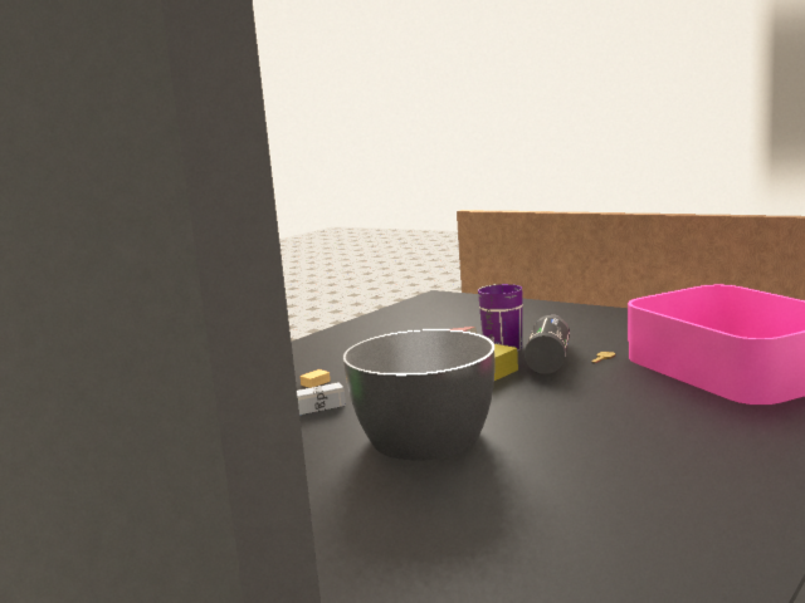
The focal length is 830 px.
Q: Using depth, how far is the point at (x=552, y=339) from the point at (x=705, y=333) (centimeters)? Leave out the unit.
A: 19.2
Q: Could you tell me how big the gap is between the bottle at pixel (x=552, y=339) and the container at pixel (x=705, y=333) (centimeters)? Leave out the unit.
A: 8.0
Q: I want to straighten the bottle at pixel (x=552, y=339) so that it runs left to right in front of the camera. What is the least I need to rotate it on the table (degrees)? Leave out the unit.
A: 75
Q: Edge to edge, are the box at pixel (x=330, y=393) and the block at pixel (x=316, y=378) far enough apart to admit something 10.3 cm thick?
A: no
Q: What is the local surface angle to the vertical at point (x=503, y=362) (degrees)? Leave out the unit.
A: 1
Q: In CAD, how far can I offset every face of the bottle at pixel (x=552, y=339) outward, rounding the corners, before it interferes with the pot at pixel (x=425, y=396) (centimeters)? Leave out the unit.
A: 16.1
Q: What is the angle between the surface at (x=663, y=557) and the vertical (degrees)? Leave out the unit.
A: 90
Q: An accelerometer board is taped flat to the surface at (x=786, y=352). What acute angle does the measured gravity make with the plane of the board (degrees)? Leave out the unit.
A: 0
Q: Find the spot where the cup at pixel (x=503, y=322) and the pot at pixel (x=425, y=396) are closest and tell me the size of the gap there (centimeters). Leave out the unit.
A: 22.7
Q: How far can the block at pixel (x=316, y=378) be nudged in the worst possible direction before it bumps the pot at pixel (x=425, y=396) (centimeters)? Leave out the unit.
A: 17.5
